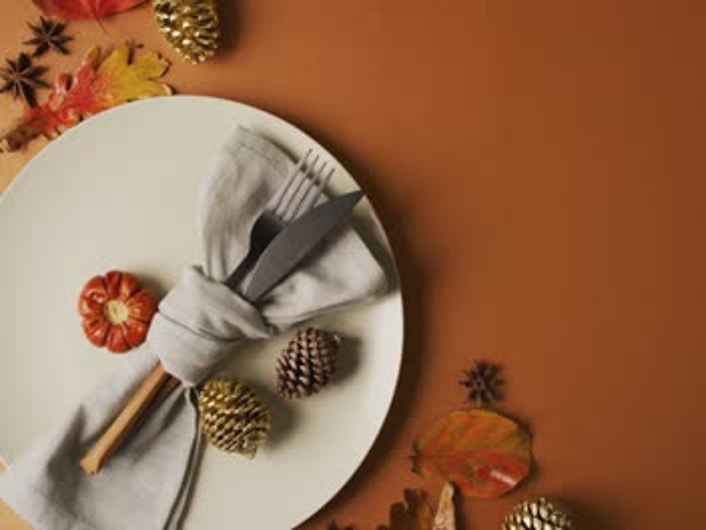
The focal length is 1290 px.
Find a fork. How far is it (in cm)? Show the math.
Location: (261, 237)
Opposite edges: (89, 470), (325, 161)
Apparent span = √((325 − 89)² + (470 − 161)²) = 389 px
True span ≈ 22.6 cm
Depth = focal length × true span / apparent span = 1290 × 22.6 / 389 = 74.9 cm
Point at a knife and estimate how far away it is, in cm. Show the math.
Location: (253, 294)
Opposite edges: (83, 468), (354, 191)
Apparent span = √((354 − 83)² + (468 − 191)²) = 388 px
True span ≈ 22.0 cm
Depth = focal length × true span / apparent span = 1290 × 22.0 / 388 = 73.1 cm
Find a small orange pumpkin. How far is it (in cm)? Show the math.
Location: (117, 312)
Opposite edges: (105, 276), (127, 350)
Apparent span = √((127 − 105)² + (350 − 276)²) = 77 px
True span ≈ 4.5 cm
Depth = focal length × true span / apparent span = 1290 × 4.5 / 77 = 75.4 cm
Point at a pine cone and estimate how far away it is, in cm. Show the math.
Location: (233, 416)
Opposite edges: (207, 382), (259, 448)
Apparent span = √((259 − 207)² + (448 − 382)²) = 84 px
True span ≈ 4.8 cm
Depth = focal length × true span / apparent span = 1290 × 4.8 / 84 = 73.7 cm
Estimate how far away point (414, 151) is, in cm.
81.2
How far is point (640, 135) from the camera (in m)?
0.832
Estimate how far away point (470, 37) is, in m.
0.821
